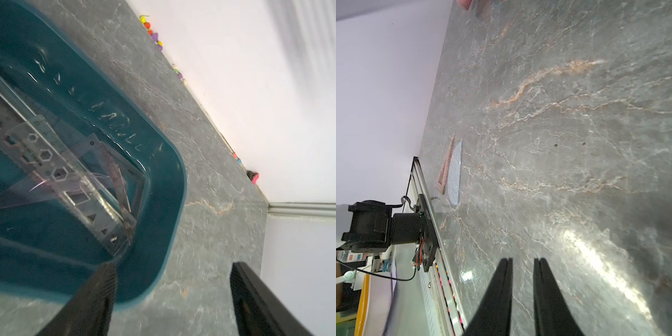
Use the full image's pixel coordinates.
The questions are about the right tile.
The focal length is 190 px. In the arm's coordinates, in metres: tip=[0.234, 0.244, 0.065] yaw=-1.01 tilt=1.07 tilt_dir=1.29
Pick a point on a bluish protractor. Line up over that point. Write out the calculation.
Bluish protractor: pixel (454, 174)
Spot straight below the gripper: (585, 256)
Error right in the image ≈ -0.256 m
Error up in the image ≈ 0.091 m
Image right, in the arm's axes = (cos(yaw), sin(yaw)) = (cos(-1.01), sin(-1.01)) = (0.532, -0.847)
Image up, in the arm's axes = (-sin(yaw), cos(yaw)) = (0.847, 0.532)
Move = error right × image right + error up × image up = -0.256 × (0.532, -0.847) + 0.091 × (0.847, 0.532) = (-0.059, 0.265) m
Goal = tip + move = (0.234, 0.244) + (-0.059, 0.265) = (0.175, 0.509) m
Distance to move = √((-0.059)² + 0.265²) = 0.271 m
Lined up to begin with (within 0.02 m)? 0.271 ≥ 0.02, so no
